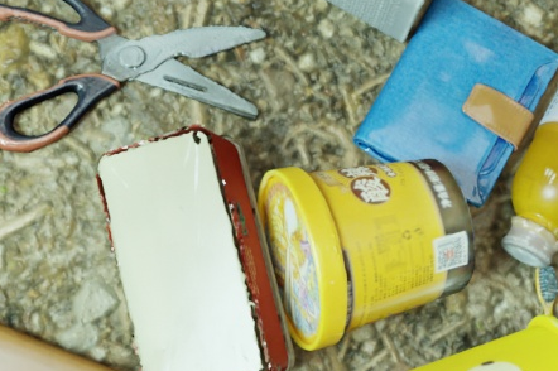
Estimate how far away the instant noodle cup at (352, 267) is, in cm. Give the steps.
Edge pixels: (262, 224), (473, 226)
Actual span ≈ 13.8 cm
Span in the image = sqrt((473 - 262)^2 + (226 - 224)^2) = 211 px
Focal length ≈ 1160 px
Depth = focal length * actual span / span in the image = 1160 * 13.8 / 211 = 75.9 cm
